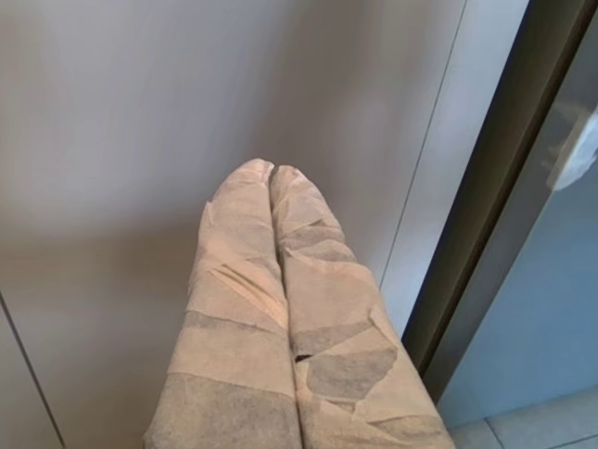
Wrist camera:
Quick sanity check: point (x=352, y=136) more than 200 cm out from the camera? Nope.
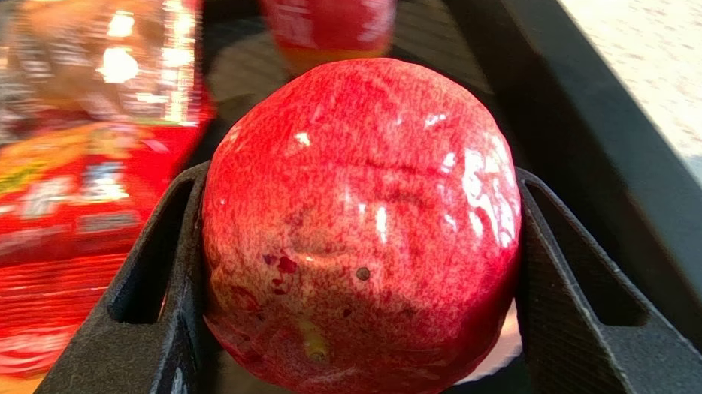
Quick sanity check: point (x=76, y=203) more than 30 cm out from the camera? Nope.
